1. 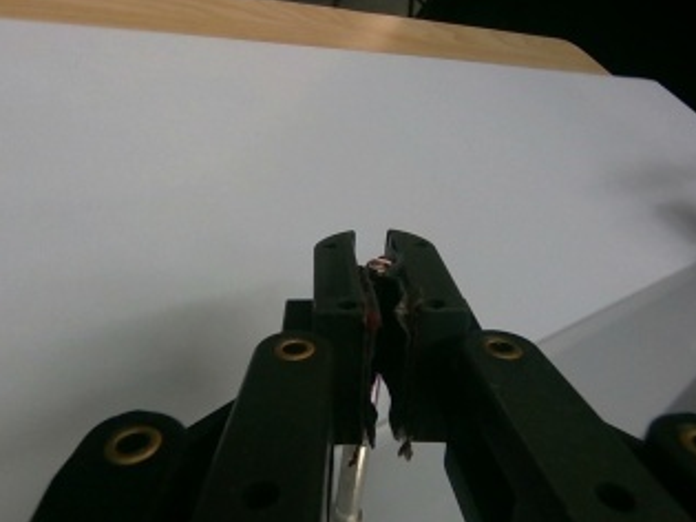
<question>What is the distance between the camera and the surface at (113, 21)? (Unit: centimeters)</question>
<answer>24.7 cm</answer>
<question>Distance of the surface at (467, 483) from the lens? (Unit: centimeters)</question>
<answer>7.2 cm</answer>
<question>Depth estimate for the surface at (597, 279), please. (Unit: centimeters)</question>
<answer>23.9 cm</answer>
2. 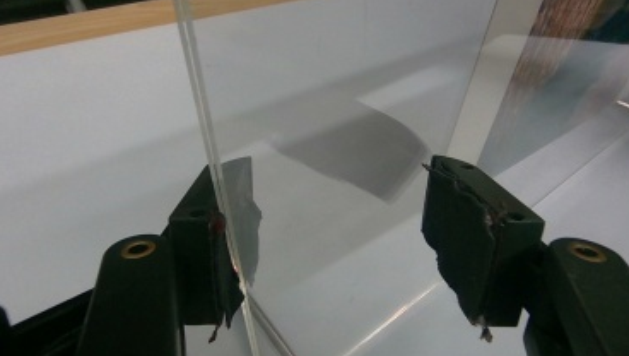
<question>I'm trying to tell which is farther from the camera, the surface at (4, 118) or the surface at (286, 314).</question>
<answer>The surface at (4, 118)</answer>
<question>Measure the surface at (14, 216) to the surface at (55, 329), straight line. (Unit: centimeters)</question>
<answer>16.0 cm</answer>
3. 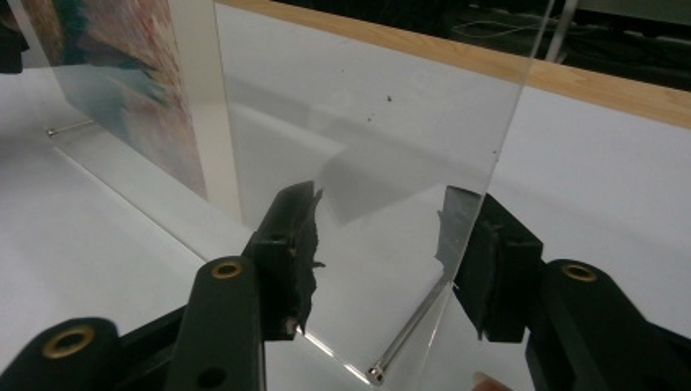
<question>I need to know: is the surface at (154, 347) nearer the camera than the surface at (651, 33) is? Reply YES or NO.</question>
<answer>YES</answer>
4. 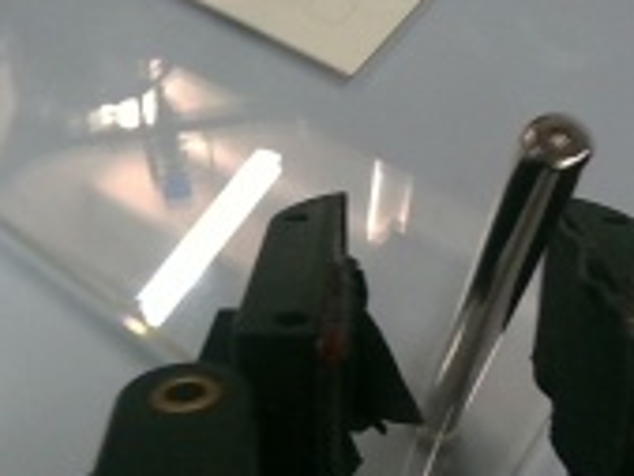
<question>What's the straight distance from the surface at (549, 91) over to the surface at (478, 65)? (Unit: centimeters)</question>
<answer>1.6 cm</answer>
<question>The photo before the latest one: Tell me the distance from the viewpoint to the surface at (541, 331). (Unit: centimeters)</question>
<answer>7.4 cm</answer>
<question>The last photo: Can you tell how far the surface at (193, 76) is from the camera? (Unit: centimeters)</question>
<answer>16.9 cm</answer>
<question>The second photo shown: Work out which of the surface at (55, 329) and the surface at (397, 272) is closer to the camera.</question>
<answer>The surface at (55, 329)</answer>
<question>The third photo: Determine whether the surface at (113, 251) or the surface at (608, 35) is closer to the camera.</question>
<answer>The surface at (113, 251)</answer>
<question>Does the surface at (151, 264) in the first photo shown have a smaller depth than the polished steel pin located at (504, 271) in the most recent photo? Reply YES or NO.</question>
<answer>NO</answer>
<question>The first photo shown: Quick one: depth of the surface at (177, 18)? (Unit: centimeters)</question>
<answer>27.3 cm</answer>
